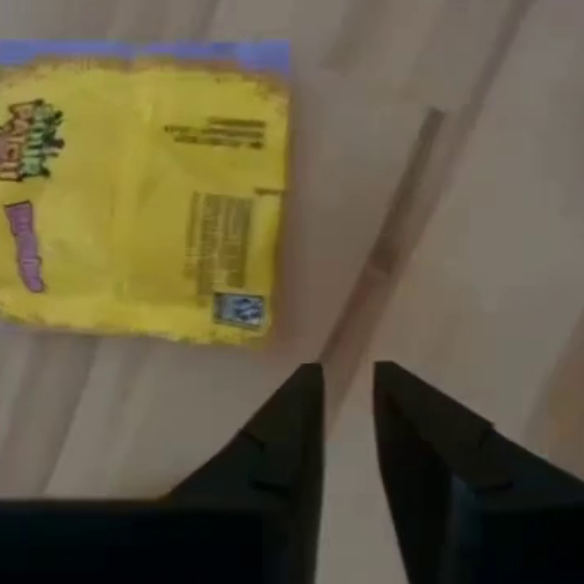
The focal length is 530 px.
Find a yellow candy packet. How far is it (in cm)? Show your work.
Position in the image: (138, 128)
Endpoints: (135, 46), (135, 333)
Size in the image = 333 - 46 = 287 px
True size ≈ 7.4 cm
Distance = focal length · true size / size in the image = 530 · 7.4 / 287 = 13.7 cm
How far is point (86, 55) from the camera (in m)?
0.135
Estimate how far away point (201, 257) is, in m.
0.130
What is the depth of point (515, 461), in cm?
6.5
